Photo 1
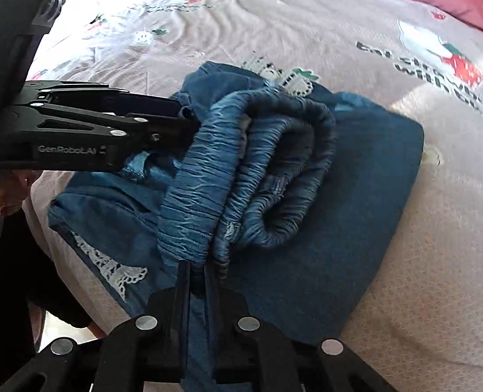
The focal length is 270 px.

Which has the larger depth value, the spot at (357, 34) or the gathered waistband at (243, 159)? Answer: The spot at (357, 34).
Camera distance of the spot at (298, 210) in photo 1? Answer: 138 millimeters.
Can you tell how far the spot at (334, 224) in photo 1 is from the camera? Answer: 140 millimeters.
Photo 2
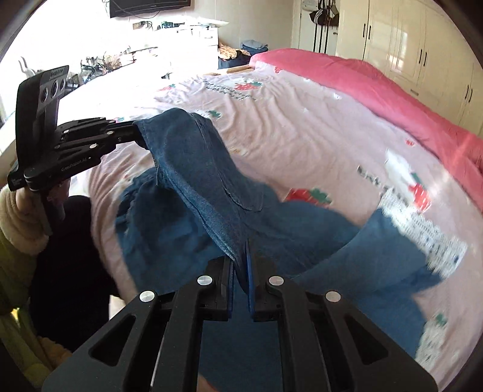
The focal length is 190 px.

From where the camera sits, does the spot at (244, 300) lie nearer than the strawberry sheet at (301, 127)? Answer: Yes.
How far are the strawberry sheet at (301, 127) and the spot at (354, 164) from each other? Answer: 140 millimeters.
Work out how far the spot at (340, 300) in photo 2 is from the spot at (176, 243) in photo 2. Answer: 166 millimeters.
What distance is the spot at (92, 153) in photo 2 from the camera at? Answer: 120 millimeters.
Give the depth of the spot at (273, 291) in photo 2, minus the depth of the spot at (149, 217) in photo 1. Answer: -80 millimeters.
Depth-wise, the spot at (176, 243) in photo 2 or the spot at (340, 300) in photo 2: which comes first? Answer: The spot at (340, 300) in photo 2.
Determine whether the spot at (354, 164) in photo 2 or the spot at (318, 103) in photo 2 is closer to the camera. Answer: The spot at (354, 164) in photo 2.
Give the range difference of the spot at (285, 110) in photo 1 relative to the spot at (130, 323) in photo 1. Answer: 61 millimeters.
